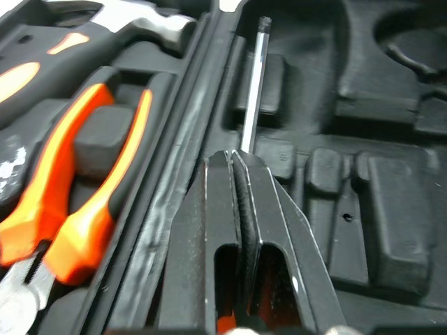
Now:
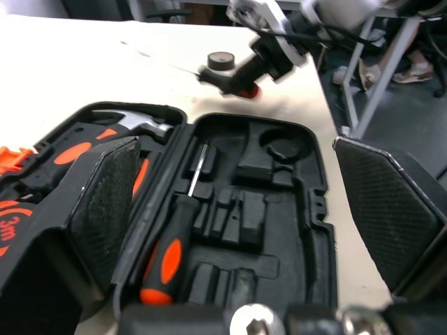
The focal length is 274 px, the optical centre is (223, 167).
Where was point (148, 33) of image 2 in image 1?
out of view
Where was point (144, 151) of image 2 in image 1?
[143, 74]
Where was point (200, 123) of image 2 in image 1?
[247, 9]
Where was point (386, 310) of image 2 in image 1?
on the gripper
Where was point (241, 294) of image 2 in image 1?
out of view
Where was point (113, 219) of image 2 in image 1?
on the gripper
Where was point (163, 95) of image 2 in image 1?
out of view
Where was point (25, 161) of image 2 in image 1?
out of view
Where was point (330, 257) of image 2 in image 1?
out of view
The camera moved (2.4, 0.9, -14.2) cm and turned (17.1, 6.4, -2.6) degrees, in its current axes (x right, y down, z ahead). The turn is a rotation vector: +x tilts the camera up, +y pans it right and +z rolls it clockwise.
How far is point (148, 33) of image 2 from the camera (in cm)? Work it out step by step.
Same point in image 1: out of view, so can't triangulate
Depth by eye: about 65.4 cm
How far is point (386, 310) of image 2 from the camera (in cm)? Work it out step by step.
Same point in image 1: it moves with the camera, so can't triangulate
Depth by eye: about 5.2 cm
